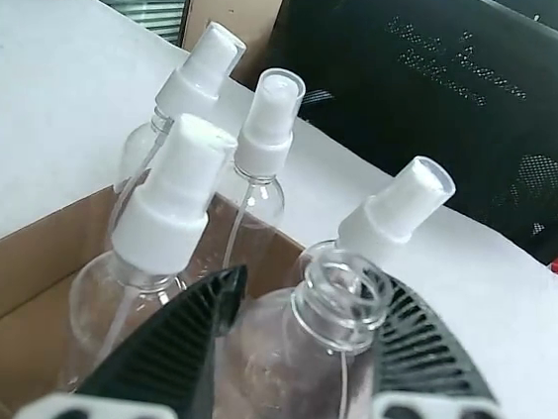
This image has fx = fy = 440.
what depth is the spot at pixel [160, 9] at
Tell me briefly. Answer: Maybe 1067 mm.
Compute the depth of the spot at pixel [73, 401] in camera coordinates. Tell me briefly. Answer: Depth: 75 mm.
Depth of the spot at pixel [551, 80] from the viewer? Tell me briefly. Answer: Somewhere near 415 mm.
